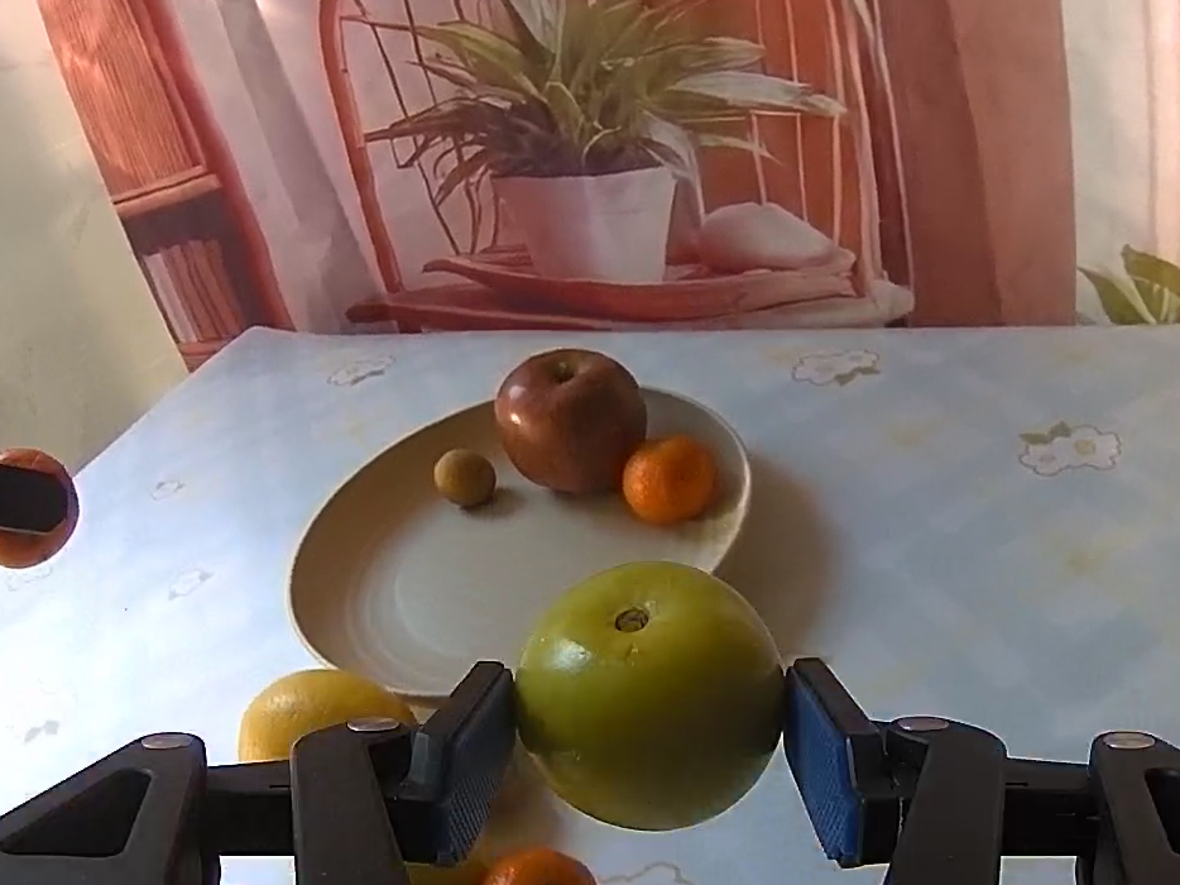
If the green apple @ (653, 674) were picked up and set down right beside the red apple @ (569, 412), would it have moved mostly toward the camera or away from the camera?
away from the camera
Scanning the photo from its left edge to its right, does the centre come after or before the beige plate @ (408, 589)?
after
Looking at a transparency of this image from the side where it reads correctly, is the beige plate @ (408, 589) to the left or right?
left
